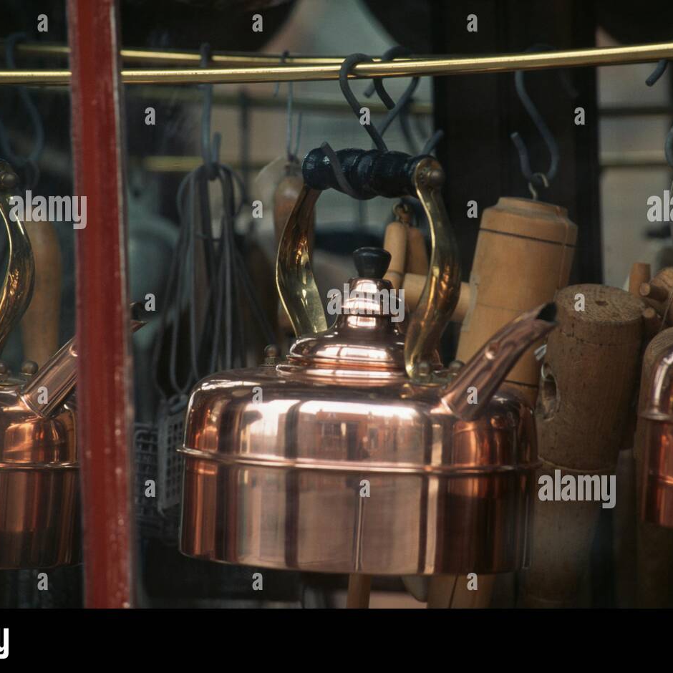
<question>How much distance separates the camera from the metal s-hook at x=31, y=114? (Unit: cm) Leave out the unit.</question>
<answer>141</answer>
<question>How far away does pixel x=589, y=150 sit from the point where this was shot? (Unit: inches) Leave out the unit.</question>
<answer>56</answer>
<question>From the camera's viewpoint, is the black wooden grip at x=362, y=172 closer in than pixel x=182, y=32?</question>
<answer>Yes.</answer>
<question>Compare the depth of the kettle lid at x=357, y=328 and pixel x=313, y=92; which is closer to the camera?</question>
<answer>kettle lid at x=357, y=328</answer>
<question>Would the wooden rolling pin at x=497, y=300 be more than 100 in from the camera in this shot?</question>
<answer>No.</answer>
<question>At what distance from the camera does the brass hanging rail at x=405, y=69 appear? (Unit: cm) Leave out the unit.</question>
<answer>121</answer>
